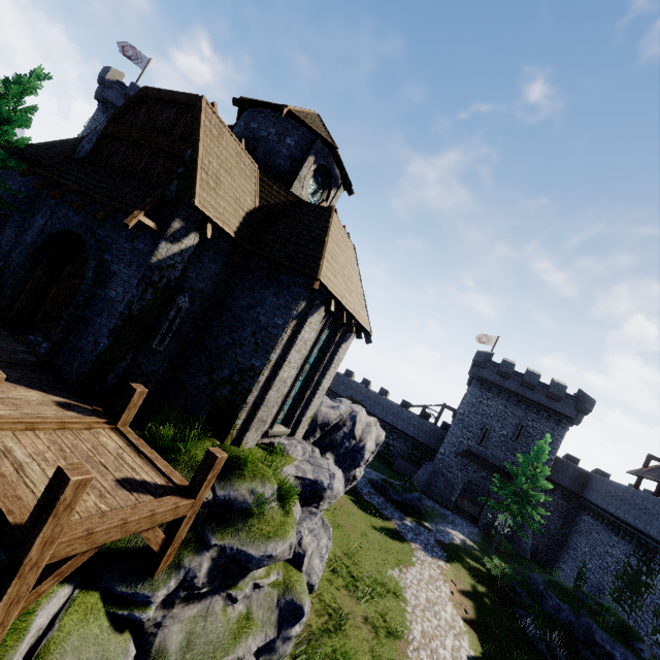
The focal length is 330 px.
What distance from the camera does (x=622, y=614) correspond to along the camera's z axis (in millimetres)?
21734

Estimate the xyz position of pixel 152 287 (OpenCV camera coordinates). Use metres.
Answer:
(-4.90, -1.18, 9.09)

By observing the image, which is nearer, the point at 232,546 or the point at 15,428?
the point at 15,428

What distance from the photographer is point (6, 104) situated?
1513 centimetres

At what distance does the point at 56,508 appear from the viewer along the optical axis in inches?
169

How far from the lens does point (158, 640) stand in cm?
693

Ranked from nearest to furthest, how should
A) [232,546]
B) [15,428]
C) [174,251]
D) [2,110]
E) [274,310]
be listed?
[15,428] < [232,546] < [174,251] < [274,310] < [2,110]

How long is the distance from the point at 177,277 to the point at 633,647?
26.2 metres

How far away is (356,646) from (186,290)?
12684mm

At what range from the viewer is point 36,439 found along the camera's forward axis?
21.1ft

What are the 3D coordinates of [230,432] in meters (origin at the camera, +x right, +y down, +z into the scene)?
(-3.06, 3.16, 10.16)

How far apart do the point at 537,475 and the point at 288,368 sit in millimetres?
26473

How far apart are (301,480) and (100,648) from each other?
662cm

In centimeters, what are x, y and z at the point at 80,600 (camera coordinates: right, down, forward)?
(-458, 498, 607)

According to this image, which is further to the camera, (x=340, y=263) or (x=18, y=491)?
(x=340, y=263)

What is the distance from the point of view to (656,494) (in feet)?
80.8

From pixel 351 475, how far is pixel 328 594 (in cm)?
547

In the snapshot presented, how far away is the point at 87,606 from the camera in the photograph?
6.11m

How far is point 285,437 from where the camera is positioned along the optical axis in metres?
13.8

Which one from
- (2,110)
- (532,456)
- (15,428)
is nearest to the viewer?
(15,428)

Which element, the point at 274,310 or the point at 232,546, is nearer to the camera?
the point at 232,546

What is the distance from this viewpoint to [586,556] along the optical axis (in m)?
28.7

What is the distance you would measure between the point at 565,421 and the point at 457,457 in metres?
11.5
